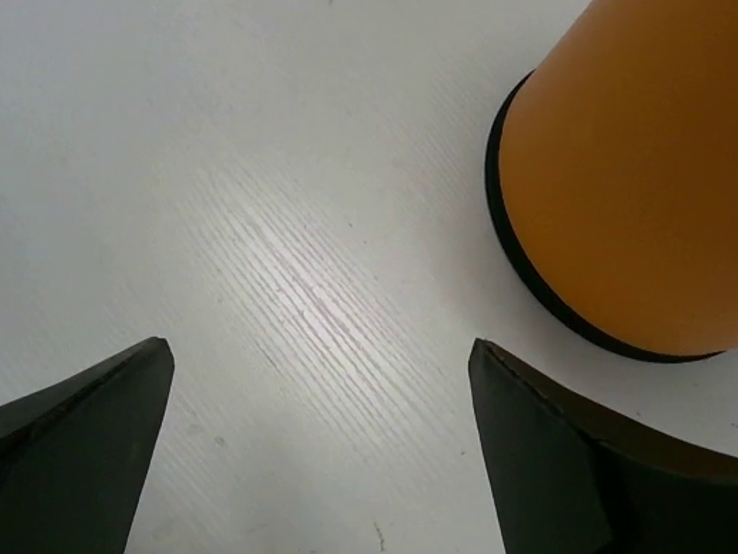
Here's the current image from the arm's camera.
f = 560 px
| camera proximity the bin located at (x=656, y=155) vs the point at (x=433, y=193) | bin located at (x=656, y=155) |
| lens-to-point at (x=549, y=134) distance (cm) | 31 |
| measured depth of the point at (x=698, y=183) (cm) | 23 |
